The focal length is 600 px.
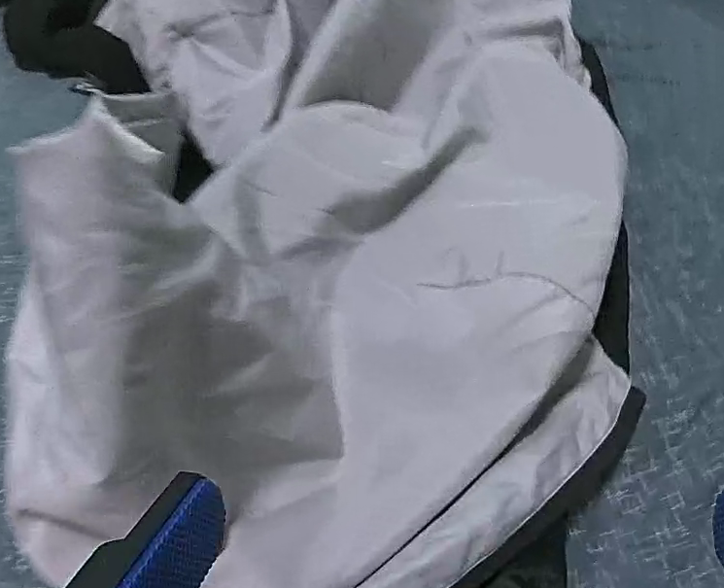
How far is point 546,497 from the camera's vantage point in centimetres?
22.0

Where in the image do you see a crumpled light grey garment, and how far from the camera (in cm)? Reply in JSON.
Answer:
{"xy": [321, 242], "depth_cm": 30.1}

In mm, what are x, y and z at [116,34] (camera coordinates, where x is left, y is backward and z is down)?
(223, -459, -222)

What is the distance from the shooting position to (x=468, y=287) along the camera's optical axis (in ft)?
0.926

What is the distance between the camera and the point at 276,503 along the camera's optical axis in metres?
0.223

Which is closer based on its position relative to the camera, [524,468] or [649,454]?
[524,468]

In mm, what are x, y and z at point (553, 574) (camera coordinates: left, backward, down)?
(-71, -205, 110)

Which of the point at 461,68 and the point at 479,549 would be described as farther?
the point at 461,68

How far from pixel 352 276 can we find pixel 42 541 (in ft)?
0.632

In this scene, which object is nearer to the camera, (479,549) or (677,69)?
(479,549)

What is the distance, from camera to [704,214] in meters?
0.382

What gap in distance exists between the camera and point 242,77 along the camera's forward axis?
0.401 metres

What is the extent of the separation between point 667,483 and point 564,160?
0.192 meters

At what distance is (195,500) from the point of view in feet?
0.341

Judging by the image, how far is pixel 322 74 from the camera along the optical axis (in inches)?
14.74

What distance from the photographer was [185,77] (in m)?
0.396

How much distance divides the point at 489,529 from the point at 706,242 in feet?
0.904

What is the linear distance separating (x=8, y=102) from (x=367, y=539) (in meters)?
0.540
